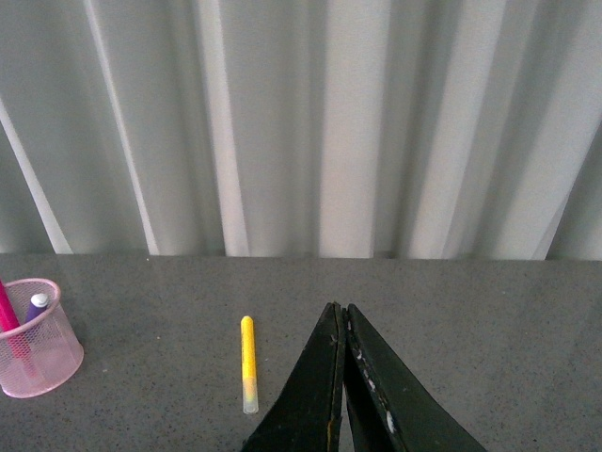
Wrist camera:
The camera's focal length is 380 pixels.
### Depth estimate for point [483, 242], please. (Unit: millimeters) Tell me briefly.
I'd estimate 686 millimetres.

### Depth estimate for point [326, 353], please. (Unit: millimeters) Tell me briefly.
I'd estimate 77 millimetres.

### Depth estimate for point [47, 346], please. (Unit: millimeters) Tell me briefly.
I'd estimate 388 millimetres.

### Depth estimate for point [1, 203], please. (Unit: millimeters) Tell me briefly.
I'd estimate 617 millimetres.

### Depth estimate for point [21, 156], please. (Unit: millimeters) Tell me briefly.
I'd estimate 530 millimetres.

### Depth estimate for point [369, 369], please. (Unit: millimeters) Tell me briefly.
I'd estimate 73 millimetres.

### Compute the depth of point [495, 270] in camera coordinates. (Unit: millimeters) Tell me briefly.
Point [495, 270] sits about 605 millimetres away.

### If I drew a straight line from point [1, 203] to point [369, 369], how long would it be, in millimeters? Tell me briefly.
The distance is about 750 millimetres.

